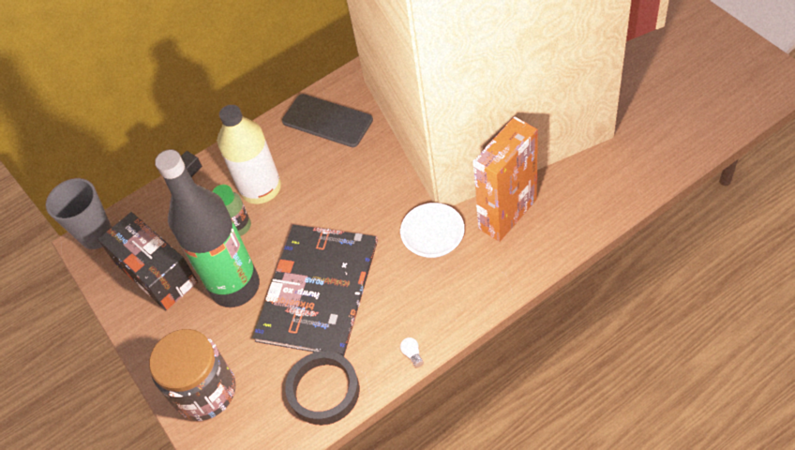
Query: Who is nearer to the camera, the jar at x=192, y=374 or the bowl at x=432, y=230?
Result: In this photo, of the jar at x=192, y=374 and the bowl at x=432, y=230, the one closer to the camera is the jar.
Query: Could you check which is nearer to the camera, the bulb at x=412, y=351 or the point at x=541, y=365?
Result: Comparing how far the bulb at x=412, y=351 and the point at x=541, y=365 are from the camera, the nearer is the bulb at x=412, y=351.
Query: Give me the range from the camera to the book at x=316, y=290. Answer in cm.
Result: From the viewpoint of this photo, the book at x=316, y=290 is 131 centimeters away.
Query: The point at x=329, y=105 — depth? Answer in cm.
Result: Seen from the camera, the point at x=329, y=105 lies at a depth of 150 centimeters.
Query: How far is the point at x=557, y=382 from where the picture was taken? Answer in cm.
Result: Relative to the camera, the point at x=557, y=382 sits at a depth of 205 centimeters.
